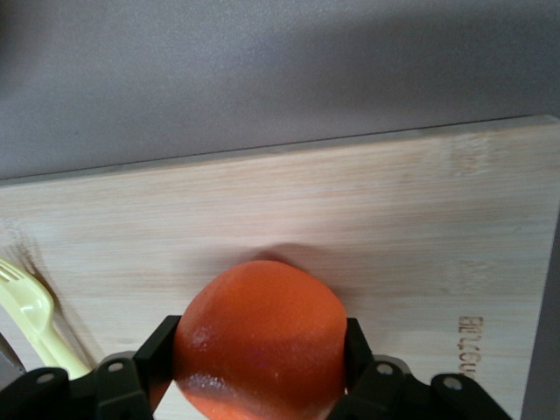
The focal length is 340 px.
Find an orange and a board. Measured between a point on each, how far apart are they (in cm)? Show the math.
Orange: at (261, 336), depth ≈ 11.7 cm
Board: at (350, 211), depth ≈ 14.3 cm
Gap in the image plane ≈ 5.6 cm
Depth gap = 14.3 − 11.7 = 2.6 cm
Distance = √(gap in the image plane² + depth gap²) = √(5.6² + 2.6²) = 6.2 cm
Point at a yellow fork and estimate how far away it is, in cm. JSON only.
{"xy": [31, 310], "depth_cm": 20.5}
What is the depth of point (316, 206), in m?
0.145
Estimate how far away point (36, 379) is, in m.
0.103
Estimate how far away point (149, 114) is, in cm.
15.6
